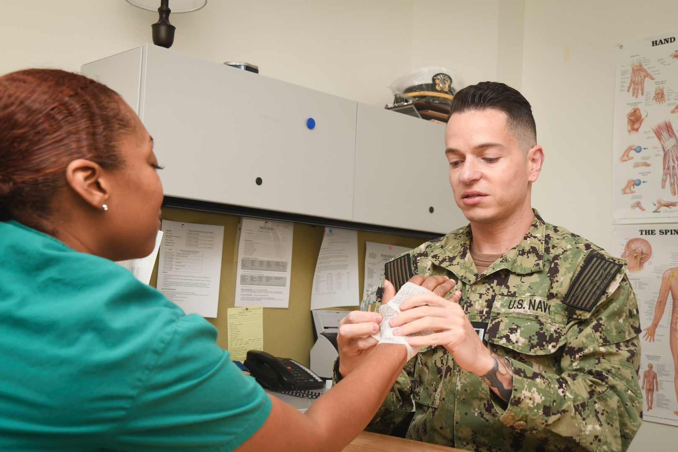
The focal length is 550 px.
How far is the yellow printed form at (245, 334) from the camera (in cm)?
195.4
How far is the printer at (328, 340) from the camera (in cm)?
205.1
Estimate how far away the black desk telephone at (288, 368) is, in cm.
170.5
